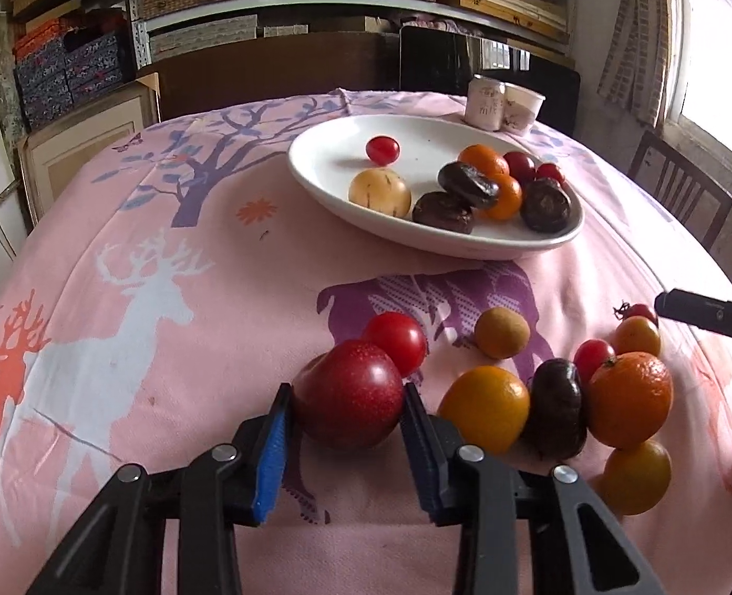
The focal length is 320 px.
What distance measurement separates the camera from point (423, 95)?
0.570 metres

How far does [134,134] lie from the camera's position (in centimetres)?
42.1

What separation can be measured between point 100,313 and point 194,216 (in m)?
0.110

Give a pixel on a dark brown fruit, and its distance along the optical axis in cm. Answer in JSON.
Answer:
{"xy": [558, 403], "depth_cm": 10.5}

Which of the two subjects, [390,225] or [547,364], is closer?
[547,364]

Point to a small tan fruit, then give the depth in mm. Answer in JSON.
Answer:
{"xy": [500, 331], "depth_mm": 144}

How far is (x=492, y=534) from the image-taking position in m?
0.048

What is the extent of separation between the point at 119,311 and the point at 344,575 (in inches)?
7.29

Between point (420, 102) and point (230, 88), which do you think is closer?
point (420, 102)

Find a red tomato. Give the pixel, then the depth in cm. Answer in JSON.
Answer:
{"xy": [396, 337], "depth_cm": 13.2}

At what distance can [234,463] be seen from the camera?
0.069 meters

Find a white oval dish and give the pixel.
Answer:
(319, 176)

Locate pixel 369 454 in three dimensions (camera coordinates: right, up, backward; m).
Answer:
(0.002, -0.063, -0.119)

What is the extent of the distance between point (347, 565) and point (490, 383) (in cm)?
8.6

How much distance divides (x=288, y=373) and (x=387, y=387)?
61 mm

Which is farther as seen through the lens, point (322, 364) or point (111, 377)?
point (111, 377)

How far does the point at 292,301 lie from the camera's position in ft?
0.568

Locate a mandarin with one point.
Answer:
(629, 397)

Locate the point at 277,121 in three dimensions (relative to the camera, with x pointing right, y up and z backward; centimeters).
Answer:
(-12.6, 26.3, -41.6)

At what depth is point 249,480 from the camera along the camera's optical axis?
66 mm

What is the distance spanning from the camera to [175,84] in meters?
0.788

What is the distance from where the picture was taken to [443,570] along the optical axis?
0.086 m

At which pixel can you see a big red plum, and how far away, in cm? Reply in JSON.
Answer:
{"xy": [351, 403], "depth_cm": 9.4}
